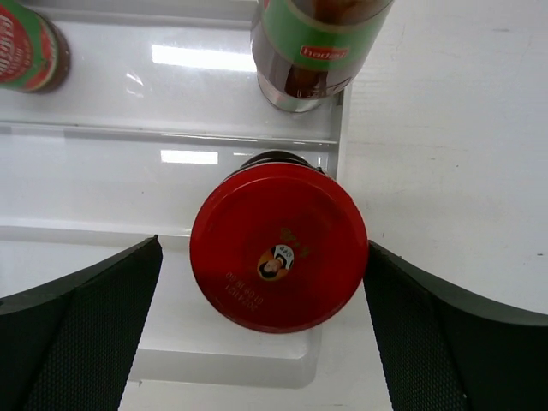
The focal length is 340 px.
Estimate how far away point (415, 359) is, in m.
0.093
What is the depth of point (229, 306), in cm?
12.7
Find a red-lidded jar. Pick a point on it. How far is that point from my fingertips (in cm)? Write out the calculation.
Where the fingertips would meet: at (260, 248), depth ≈ 14.9 cm
Red-lidded jar: at (278, 239), depth ≈ 12.1 cm
Ahead = object depth − fingertip depth = 12.1 − 14.9 = -2.8 cm
Right of the fingertips ≈ 0.8 cm
Down from the fingertips ≈ -0.6 cm
Distance = √(ahead² + right² + down²) = √((-2.8)² + 0.8² + (-0.6)²) = 3.0 cm
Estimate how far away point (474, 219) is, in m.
0.260
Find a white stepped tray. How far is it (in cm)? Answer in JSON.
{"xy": [113, 158], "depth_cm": 24.9}
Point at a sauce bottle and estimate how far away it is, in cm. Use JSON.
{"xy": [311, 44], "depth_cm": 10.2}
